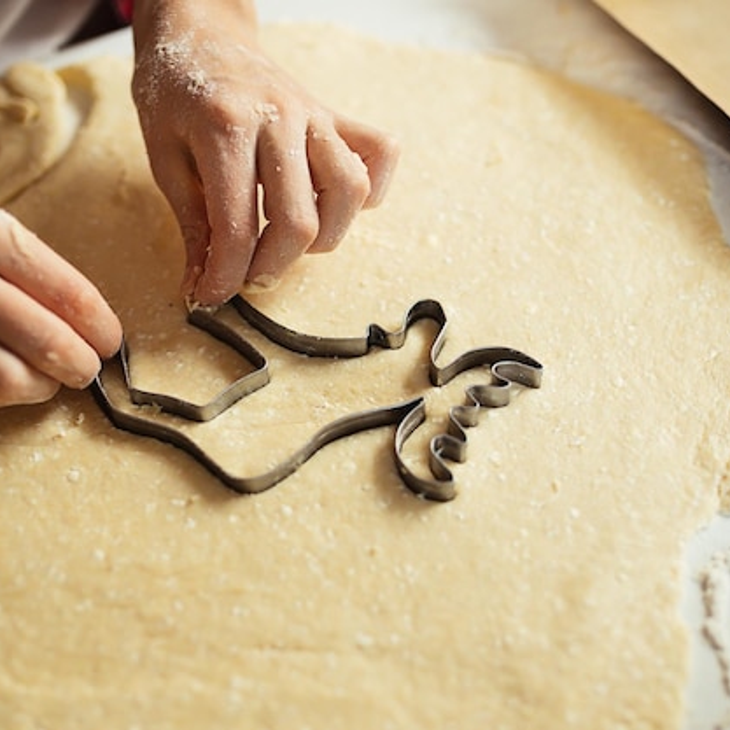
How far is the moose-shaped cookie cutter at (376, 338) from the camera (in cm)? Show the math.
Edges: (90, 383), (508, 402)
Actual span across the view ≈ 14.7 cm
Apparent span = √((508 - 90)² + (402 - 383)²) = 418 px
Focal length ≈ 1410 px
Distance = focal length · actual span / apparent span = 1410 · 14.7 / 418 = 49.6 cm
